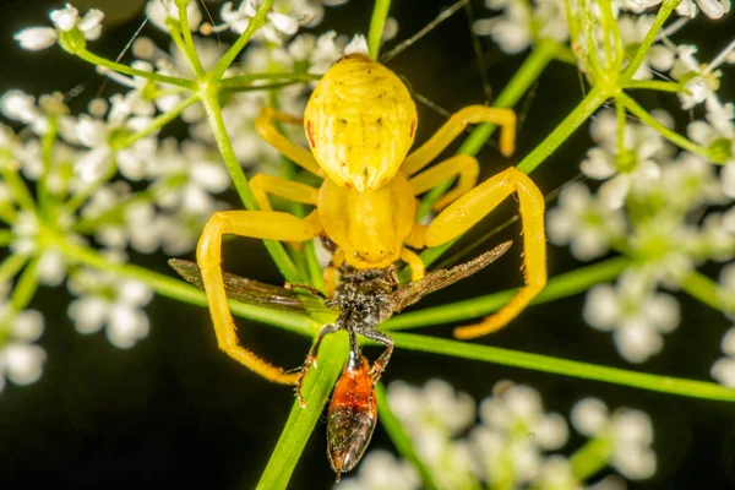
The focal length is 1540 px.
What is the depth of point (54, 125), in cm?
7.5
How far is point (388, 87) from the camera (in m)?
0.062
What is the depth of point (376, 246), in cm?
6.5
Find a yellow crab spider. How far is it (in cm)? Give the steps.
Position in the image: (374, 191)
Opposite edges: (205, 228), (523, 174)
Size in the image = √((523 − 205)² + (228 − 174)²) = 323 px
True size ≈ 1.4 cm
Distance = focal length × true size / size in the image = 1540 × 1.4 / 323 = 6.7 cm
